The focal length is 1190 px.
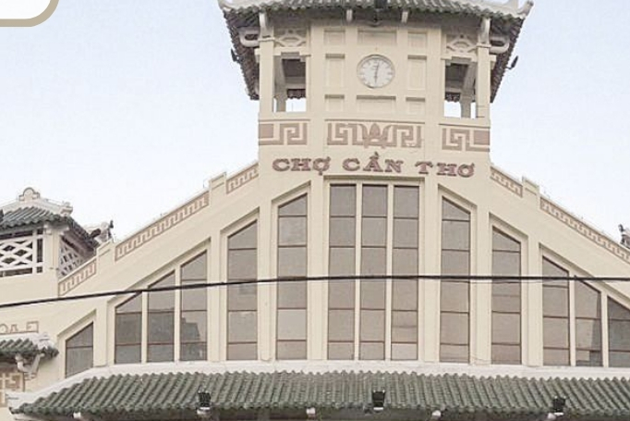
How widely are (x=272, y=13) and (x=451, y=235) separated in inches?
257

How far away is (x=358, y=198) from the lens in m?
26.6

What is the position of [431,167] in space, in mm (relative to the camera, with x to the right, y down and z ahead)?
(2622, -955, 26589)

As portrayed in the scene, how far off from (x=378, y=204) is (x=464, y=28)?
4.70 metres

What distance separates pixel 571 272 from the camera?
86.0 feet

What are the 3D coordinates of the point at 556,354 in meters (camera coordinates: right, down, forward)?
(5.40, 3.22, 26.19)

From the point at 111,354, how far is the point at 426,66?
9.64 meters

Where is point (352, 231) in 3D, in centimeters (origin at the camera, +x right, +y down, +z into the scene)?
(84, 47, 2646)

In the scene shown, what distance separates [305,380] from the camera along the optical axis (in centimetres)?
2494

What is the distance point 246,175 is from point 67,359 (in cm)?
576

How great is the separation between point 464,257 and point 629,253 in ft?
12.5

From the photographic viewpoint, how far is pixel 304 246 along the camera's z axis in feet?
86.8

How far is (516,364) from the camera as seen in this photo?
2598cm

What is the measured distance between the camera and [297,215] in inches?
1051

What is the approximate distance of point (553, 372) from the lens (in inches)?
1016

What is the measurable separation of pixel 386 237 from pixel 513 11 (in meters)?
6.03

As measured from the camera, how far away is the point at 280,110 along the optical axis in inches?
1195

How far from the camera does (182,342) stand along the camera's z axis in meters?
26.4
